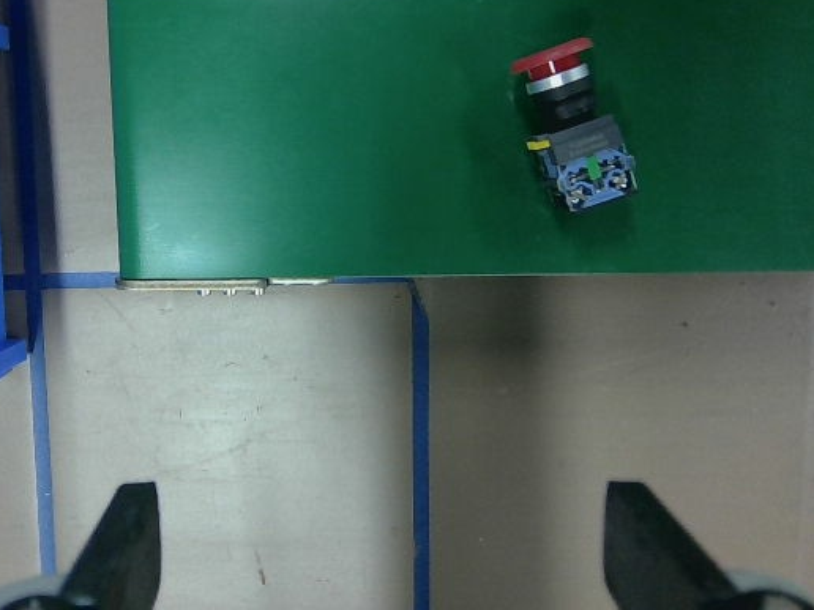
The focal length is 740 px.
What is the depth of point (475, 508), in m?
0.475
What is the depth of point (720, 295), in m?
0.457
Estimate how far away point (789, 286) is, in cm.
45.5
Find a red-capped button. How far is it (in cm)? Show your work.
Pixel: (546, 62)
Opposite edges: (518, 73), (592, 46)
Size in pixels = √((592 - 518)² + (73 - 46)²) = 79 px
Physical size ≈ 4.0 cm
Depth = focal length · physical size / size in pixels = 740 · 4.0 / 79 = 37.5 cm
